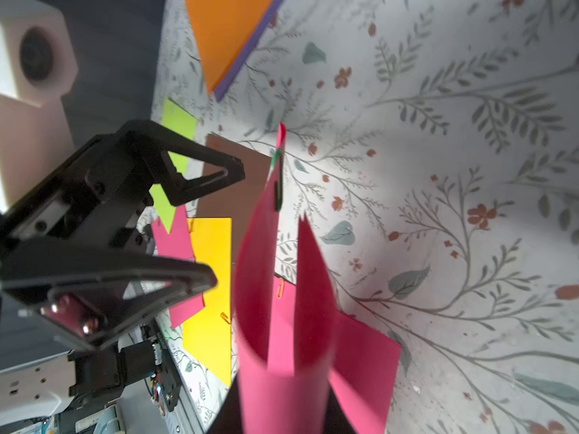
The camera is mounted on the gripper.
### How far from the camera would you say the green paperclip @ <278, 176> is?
The green paperclip @ <278, 176> sits about 94 mm away.

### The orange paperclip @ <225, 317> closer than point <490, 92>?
Nope

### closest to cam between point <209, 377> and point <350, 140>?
That's point <350, 140>.

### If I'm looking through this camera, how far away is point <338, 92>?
209 mm.

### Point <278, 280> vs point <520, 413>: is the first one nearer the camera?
Nope

